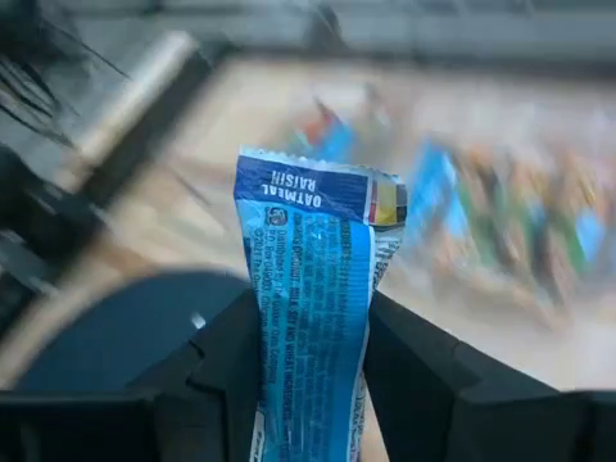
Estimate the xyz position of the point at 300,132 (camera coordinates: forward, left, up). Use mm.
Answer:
(482, 10, 113)

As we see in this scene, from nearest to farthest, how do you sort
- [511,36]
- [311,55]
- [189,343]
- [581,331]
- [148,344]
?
[189,343] < [581,331] < [148,344] < [511,36] < [311,55]

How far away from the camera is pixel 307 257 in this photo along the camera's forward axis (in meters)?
0.09

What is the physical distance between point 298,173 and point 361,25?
1.647 feet

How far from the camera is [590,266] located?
32.2 centimetres

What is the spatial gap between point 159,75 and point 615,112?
59.7cm

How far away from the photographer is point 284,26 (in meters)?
0.58

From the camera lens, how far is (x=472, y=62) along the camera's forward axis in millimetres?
455

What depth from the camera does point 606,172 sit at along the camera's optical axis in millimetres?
350

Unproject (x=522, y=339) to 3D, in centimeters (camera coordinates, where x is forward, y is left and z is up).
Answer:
(30.9, -15.1, -7.7)

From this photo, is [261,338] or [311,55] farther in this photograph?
[311,55]

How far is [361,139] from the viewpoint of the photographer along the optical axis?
42.6 cm

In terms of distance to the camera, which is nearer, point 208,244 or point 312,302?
point 312,302

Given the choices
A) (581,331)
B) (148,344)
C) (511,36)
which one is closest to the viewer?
(581,331)

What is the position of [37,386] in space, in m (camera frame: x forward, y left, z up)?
(0.401, 0.278, -0.161)

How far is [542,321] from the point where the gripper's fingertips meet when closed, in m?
0.26

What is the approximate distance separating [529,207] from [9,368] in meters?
0.53

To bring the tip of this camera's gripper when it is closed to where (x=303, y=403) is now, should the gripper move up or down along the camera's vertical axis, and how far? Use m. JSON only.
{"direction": "down", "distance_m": 0.021}

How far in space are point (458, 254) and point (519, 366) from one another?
0.285ft

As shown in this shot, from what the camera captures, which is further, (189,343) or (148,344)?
(148,344)

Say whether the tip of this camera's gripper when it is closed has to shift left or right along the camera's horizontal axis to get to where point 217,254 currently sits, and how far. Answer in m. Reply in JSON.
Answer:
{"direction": "left", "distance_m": 0.096}

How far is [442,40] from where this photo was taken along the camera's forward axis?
47.2 cm

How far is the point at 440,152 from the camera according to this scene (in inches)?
15.33

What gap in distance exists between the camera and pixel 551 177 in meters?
0.35

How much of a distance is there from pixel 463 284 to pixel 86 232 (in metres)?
0.43

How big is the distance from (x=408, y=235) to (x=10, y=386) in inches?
17.13

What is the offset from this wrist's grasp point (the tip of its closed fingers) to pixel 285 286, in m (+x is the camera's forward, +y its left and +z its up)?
(-0.017, 0.005, 0.007)
